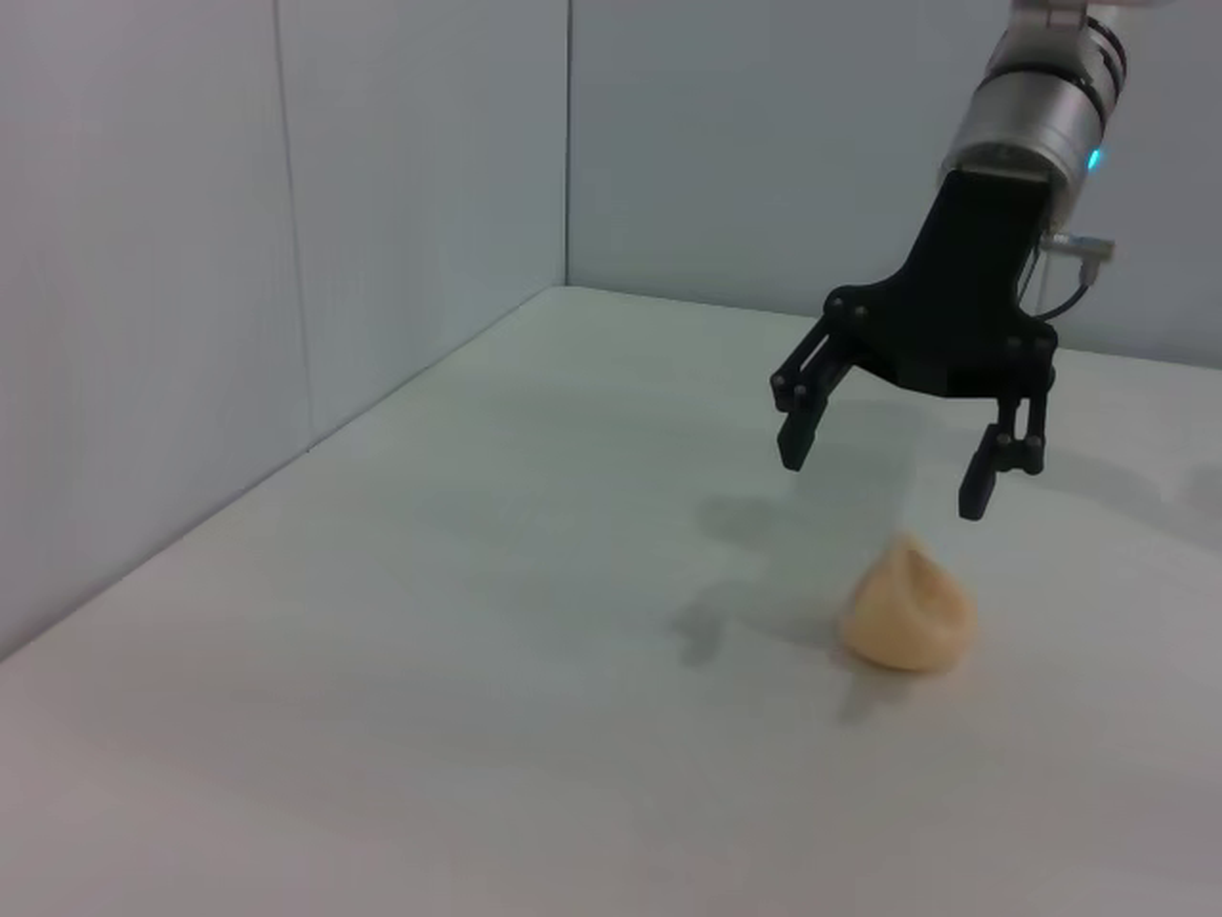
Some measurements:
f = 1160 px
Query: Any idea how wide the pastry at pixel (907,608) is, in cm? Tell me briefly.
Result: Maybe 5.2 centimetres.
